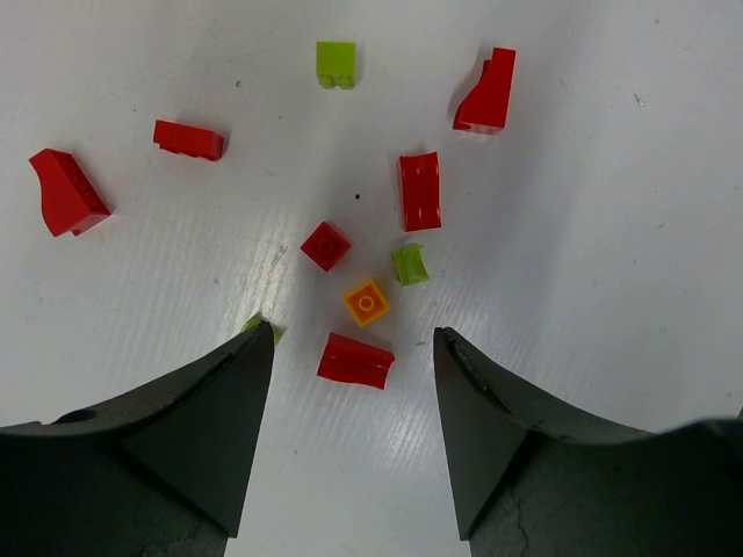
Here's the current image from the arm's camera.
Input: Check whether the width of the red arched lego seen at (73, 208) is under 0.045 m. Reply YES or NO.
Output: YES
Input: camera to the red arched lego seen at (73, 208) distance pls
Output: Somewhere near 0.188 m.
